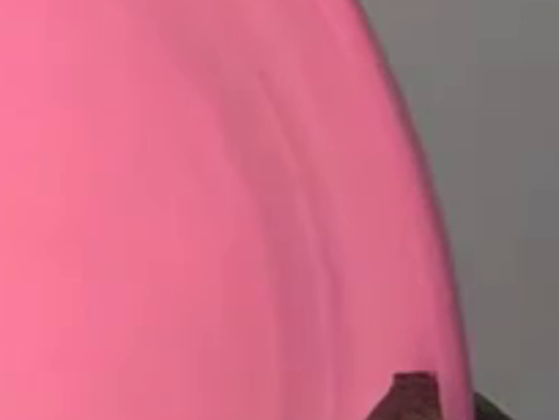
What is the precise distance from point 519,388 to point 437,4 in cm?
13.9

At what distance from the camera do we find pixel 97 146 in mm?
145

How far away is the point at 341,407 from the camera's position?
12.8 cm

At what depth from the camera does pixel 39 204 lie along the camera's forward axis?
0.504ft

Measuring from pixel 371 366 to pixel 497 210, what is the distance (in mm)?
198

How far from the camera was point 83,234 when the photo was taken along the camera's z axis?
0.495 ft

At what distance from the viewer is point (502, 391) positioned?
32.0 cm

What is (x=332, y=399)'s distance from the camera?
12.8 cm

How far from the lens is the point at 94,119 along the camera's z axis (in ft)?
0.471

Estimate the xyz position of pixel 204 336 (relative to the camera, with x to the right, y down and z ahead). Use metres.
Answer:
(-0.012, 0.020, 0.143)

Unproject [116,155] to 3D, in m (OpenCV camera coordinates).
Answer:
(-0.025, -0.008, 0.144)

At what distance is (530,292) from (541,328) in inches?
0.52

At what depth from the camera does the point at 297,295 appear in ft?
0.427

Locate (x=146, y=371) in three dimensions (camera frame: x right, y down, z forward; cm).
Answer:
(-2.2, 2.7, 15.0)

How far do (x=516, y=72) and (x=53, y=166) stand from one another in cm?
18.7

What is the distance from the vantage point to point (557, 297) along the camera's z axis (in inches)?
11.72
